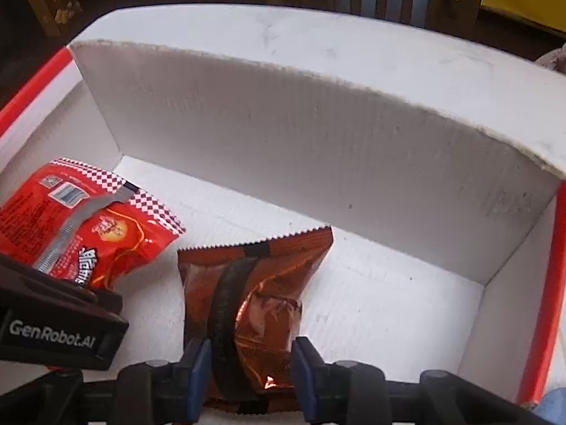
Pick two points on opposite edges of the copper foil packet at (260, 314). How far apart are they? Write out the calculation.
True span ≈ 7.9 cm
Opposite edges: (255, 243), (268, 412)
Apparent span = √((268 - 255)² + (412 - 243)²) = 169 px
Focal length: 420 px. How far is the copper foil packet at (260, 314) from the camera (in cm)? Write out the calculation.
Distance = focal length × true span / apparent span = 420 × 7.9 / 169 = 19.6 cm
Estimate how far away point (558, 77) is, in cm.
30.1
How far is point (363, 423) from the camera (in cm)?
7.1
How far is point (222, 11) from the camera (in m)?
0.394
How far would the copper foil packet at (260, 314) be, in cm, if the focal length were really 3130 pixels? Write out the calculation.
Distance = focal length × true span / apparent span = 3130 × 7.9 / 169 = 146.3 cm
